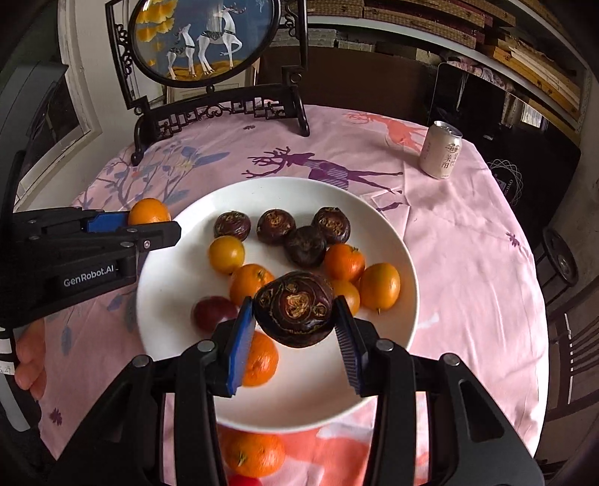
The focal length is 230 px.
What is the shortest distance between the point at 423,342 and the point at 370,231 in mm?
123

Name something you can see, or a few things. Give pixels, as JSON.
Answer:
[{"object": "dark water chestnut", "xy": [294, 310]}]

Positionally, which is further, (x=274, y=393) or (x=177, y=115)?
(x=177, y=115)

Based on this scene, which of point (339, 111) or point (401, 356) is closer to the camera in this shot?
point (401, 356)

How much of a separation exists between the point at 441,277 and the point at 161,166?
474 millimetres

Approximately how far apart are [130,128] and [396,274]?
5.032ft

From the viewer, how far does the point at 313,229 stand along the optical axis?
0.713 feet

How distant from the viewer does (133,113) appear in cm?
95.8

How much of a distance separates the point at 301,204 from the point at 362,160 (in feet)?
0.539

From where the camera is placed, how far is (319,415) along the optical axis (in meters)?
0.122

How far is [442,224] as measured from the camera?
0.837 feet

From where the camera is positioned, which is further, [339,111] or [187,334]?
[339,111]

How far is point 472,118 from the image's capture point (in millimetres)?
1667

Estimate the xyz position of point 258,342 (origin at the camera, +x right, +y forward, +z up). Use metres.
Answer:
(-0.026, 0.148, -0.068)

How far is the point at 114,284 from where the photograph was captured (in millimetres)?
77

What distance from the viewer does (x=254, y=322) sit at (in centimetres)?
11.6

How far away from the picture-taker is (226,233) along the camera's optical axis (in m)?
0.225

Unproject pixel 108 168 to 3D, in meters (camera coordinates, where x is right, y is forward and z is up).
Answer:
(-0.441, 0.383, 0.179)
